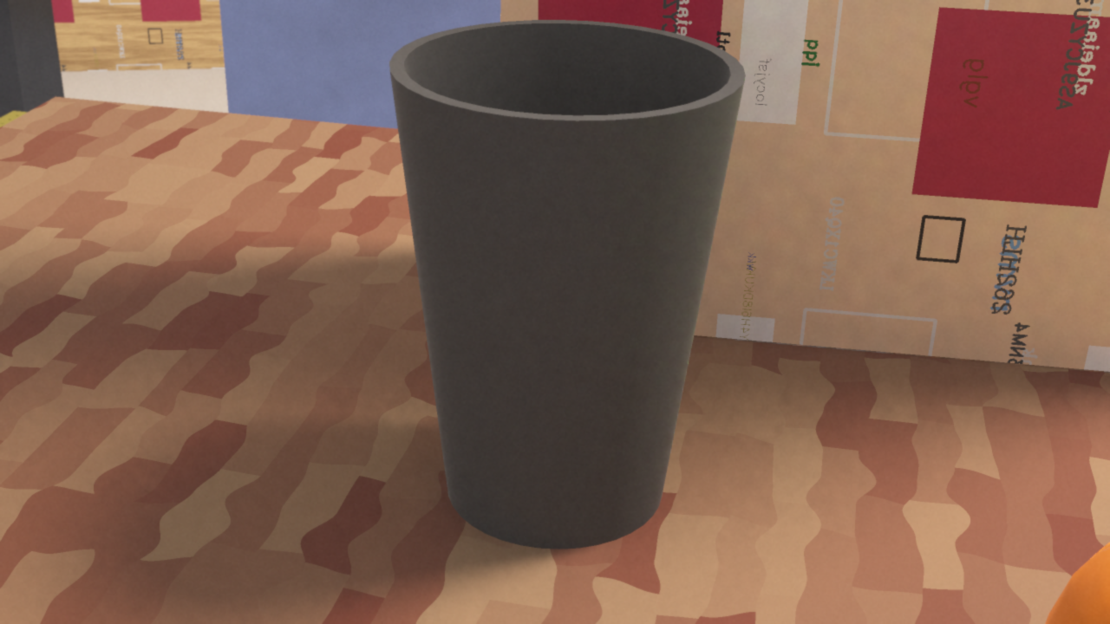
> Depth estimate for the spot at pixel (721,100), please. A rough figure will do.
27 cm
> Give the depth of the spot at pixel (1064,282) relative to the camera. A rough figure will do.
38 cm
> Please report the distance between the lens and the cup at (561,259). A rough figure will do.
27 cm
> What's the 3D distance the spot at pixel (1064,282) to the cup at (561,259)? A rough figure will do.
18 cm
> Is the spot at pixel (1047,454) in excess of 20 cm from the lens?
yes
